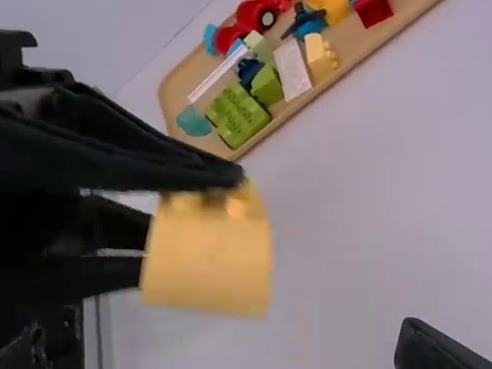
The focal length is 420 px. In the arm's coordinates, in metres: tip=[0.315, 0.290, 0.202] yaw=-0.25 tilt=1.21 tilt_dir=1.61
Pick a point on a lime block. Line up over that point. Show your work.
Lime block: at (236, 115)
Going straight down, the gripper lands: below the image
Offset right in the image ≈ -0.126 m
Offset up in the image ≈ 0.344 m
Image right, in the arm's axes = (cos(yaw), sin(yaw)) = (cos(-0.25), sin(-0.25)) = (0.969, -0.247)
Image up, in the arm's axes = (-sin(yaw), cos(yaw)) = (0.247, 0.969)
Move = offset right × image right + offset up × image up = -0.126 × (0.969, -0.247) + 0.344 × (0.247, 0.969) = (-0.037, 0.364) m
Target = tip + move = (0.315, 0.290) + (-0.037, 0.364) = (0.278, 0.654) m
Distance to move = √((-0.037)² + 0.364²) = 0.366 m
Lined up before moving (within 0.02 m)? 0.366 ≥ 0.02, so no
